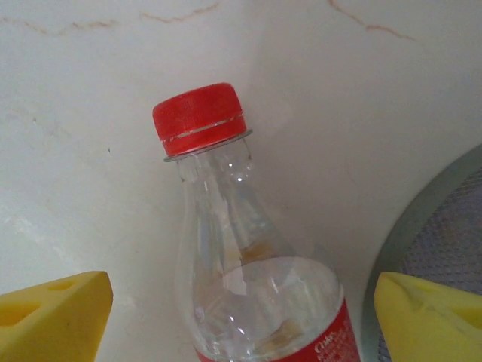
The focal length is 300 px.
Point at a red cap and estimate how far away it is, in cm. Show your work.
Pixel: (203, 117)
Endpoints: (157, 132), (239, 105)
Span in the image = √((239 - 157)² + (132 - 105)²) = 86 px
Physical span ≈ 2.8 cm
Depth = focal length × physical span / span in the image = 300 × 2.8 / 86 = 9.8 cm
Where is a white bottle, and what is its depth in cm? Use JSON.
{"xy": [260, 296], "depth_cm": 9.6}
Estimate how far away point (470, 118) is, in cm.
14.5
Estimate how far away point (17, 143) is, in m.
0.128
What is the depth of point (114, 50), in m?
0.124
